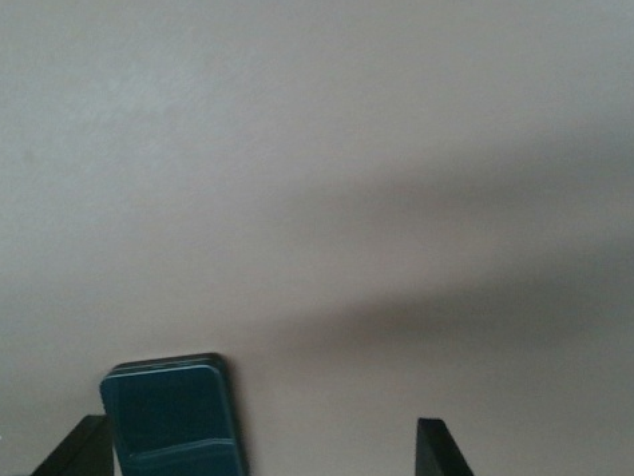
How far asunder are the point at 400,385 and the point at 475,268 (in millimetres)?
79

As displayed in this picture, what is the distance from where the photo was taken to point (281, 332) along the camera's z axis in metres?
0.29

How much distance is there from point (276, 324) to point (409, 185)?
106 millimetres

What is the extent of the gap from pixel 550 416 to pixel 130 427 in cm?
23.8

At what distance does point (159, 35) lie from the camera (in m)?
0.26

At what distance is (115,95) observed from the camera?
0.887ft

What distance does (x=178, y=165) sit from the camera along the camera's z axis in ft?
0.90

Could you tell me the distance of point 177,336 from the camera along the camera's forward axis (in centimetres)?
29.4

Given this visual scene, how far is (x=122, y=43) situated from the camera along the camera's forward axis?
0.27 metres

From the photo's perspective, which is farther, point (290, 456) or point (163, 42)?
point (290, 456)

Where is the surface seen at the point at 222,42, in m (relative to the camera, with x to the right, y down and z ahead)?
(-0.048, -0.100, 0.263)

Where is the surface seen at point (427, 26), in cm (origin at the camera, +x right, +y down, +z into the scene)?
(5.4, -10.5, 25.7)

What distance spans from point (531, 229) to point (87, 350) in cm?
25.8

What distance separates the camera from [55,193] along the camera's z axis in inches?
11.09

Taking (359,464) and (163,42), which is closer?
(163,42)

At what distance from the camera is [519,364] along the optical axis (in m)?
0.29
